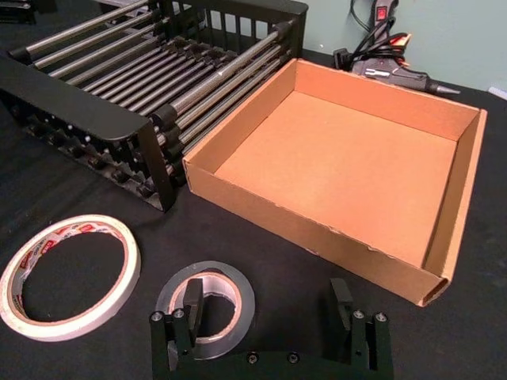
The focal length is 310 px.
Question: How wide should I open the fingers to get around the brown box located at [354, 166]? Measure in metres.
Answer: approximately 0.202 metres

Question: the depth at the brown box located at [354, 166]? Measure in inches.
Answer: approximately 11.6 inches

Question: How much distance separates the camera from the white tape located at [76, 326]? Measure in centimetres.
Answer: approximately 19.2 centimetres

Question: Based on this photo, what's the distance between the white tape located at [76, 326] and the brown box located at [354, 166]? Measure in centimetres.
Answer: approximately 25.4 centimetres

